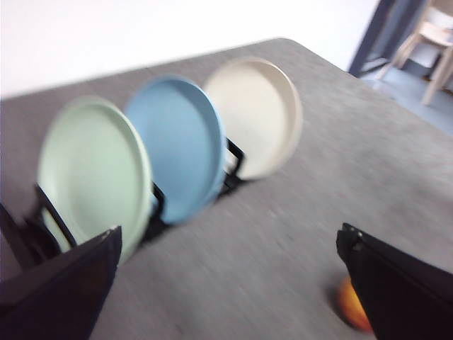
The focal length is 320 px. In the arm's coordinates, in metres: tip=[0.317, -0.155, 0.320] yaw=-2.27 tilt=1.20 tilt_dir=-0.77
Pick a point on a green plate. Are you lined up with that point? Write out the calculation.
Green plate: pixel (95, 169)
Spot straight below the gripper: below the image
Error right in the image ≈ -0.149 m
Error up in the image ≈ 0.250 m
Image right, in the arm's axes = (cos(yaw), sin(yaw)) = (cos(-2.27), sin(-2.27)) = (-0.644, -0.765)
Image up, in the arm's axes = (-sin(yaw), cos(yaw)) = (0.765, -0.644)
Move = error right × image right + error up × image up = -0.149 × (-0.644, -0.765) + 0.250 × (0.765, -0.644) = (0.287, -0.047) m
New position = tip + move = (0.317, -0.155) + (0.287, -0.047) = (0.604, -0.202) m
Distance to move = √(0.287² + (-0.047)²) = 0.291 m
Lined up (within 0.02 m)? 0.291 ≥ 0.02, so no
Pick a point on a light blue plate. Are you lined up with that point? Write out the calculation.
Light blue plate: pixel (172, 113)
Spot straight below the gripper: below the image
Error right in the image ≈ -0.060 m
Error up in the image ≈ 0.337 m
Image right, in the arm's axes = (cos(yaw), sin(yaw)) = (cos(-2.27), sin(-2.27)) = (-0.644, -0.765)
Image up, in the arm's axes = (-sin(yaw), cos(yaw)) = (0.765, -0.644)
Move = error right × image right + error up × image up = -0.060 × (-0.644, -0.765) + 0.337 × (0.765, -0.644) = (0.296, -0.171) m
New position = tip + move = (0.317, -0.155) + (0.296, -0.171) = (0.613, -0.326) m
Distance to move = √(0.296² + (-0.171)²) = 0.342 m
Lined up (within 0.02 m)? 0.342 ≥ 0.02, so no
